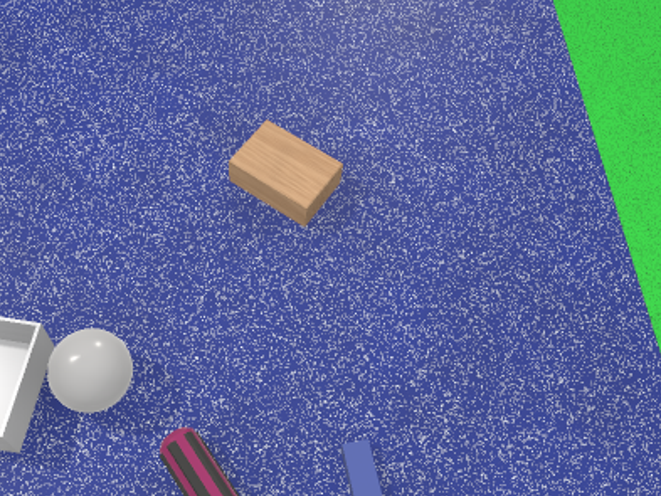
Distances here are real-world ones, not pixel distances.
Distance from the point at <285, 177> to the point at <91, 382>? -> 16.5 cm
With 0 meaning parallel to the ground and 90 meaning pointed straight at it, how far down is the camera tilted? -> 61 deg
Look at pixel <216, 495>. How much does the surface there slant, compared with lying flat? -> 8 deg
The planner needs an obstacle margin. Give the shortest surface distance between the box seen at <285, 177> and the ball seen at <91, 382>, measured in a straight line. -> 12.6 cm
